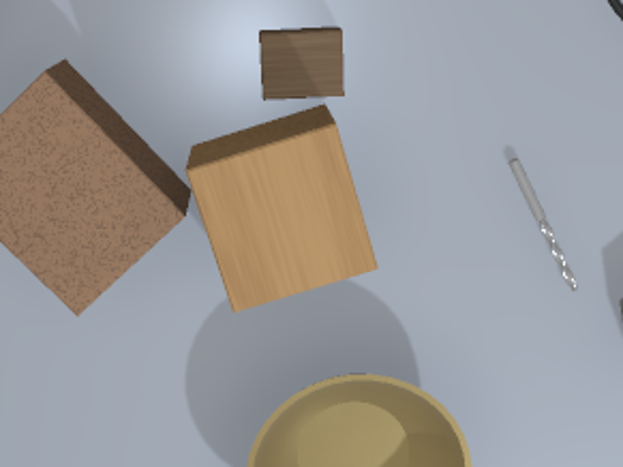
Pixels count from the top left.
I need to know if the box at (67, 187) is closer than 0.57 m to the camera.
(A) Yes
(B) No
(A) Yes
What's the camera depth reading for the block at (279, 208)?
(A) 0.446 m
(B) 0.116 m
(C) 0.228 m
(A) 0.446 m
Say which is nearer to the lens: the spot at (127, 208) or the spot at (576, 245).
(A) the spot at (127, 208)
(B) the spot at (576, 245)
(A) the spot at (127, 208)
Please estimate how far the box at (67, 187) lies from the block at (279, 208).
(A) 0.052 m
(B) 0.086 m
(B) 0.086 m
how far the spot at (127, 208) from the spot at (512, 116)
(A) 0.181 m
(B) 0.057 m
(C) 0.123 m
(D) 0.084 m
(A) 0.181 m
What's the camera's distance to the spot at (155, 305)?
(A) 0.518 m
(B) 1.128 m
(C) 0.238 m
(A) 0.518 m
